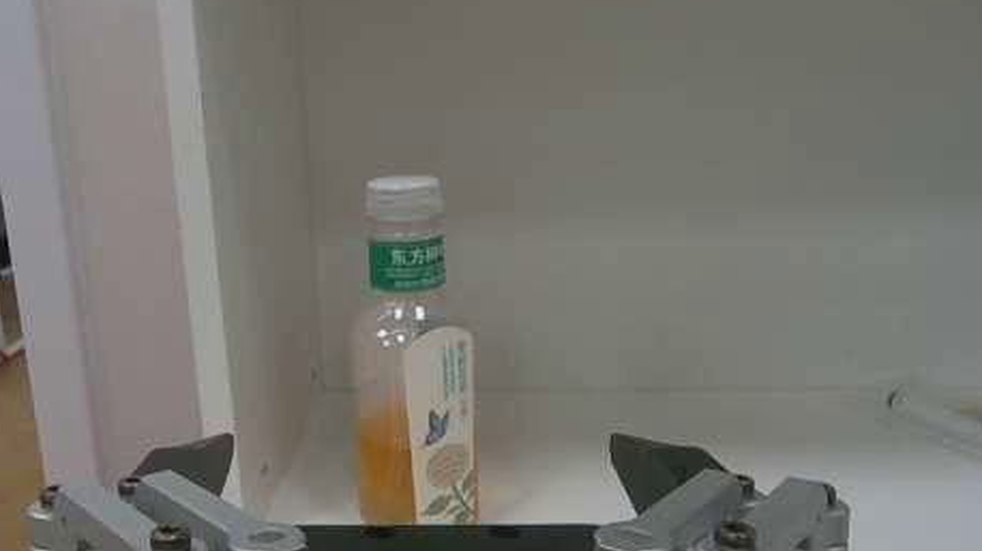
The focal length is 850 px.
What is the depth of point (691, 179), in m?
0.626
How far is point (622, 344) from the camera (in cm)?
66.1
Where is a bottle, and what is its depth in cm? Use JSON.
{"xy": [412, 359], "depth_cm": 43.7}
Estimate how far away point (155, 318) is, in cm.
71.7
